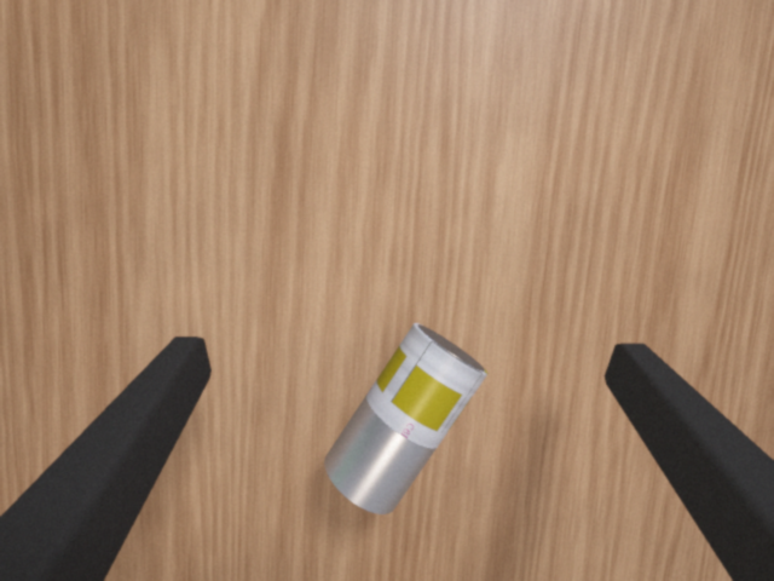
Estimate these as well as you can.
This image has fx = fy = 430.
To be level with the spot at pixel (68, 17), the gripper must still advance 5.5 centimetres.
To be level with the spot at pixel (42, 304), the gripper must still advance 2.3 centimetres.
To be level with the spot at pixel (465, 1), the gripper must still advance 6.1 centimetres.
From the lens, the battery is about 11.7 centimetres away.
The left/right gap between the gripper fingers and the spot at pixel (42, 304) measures 11.3 centimetres left.
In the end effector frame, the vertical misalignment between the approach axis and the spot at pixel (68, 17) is 7.9 centimetres up.
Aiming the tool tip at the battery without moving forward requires 0.2 centimetres left and 1.6 centimetres down.
